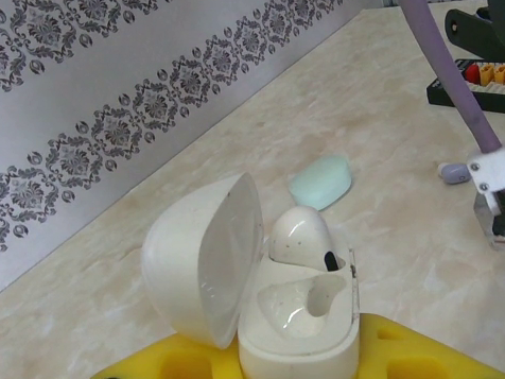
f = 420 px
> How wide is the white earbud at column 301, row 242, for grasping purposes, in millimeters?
13 mm
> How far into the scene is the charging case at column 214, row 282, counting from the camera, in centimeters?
6.7 cm
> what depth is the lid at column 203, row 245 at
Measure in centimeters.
6.7 cm
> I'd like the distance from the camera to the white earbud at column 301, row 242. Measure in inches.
3.4 in
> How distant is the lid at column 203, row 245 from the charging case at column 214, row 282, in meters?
0.006 m
